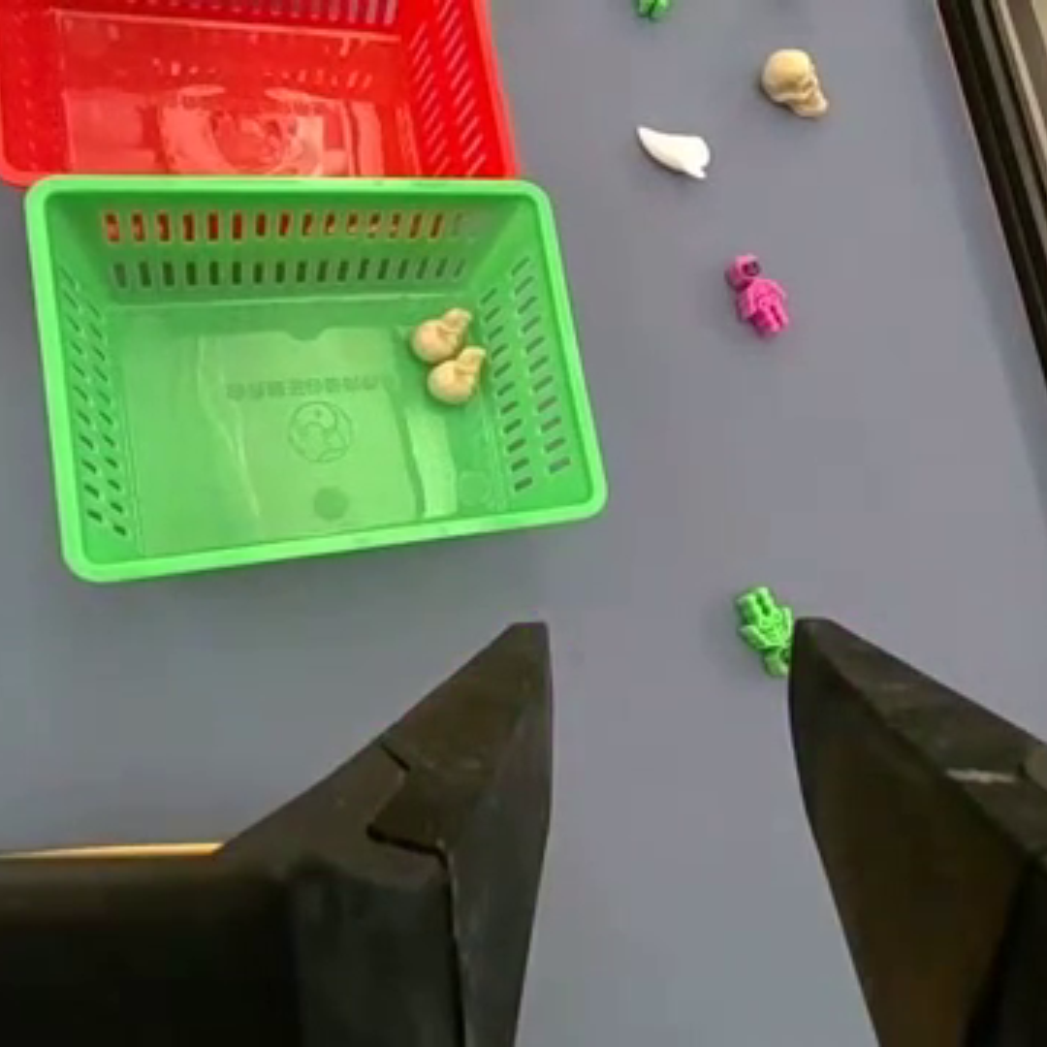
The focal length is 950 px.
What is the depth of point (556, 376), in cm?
30.8
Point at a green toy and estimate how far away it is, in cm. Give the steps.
Location: (769, 615)
Edge pixels: (764, 588), (764, 670)
Size in the image = 670 - 588 = 82 px
Real size ≈ 3.2 cm
Distance = focal length * real size / size in the image = 950 * 3.2 / 82 = 37.1 cm
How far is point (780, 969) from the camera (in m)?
0.340
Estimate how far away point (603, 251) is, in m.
0.385
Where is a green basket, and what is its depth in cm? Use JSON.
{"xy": [257, 446], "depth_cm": 31.5}
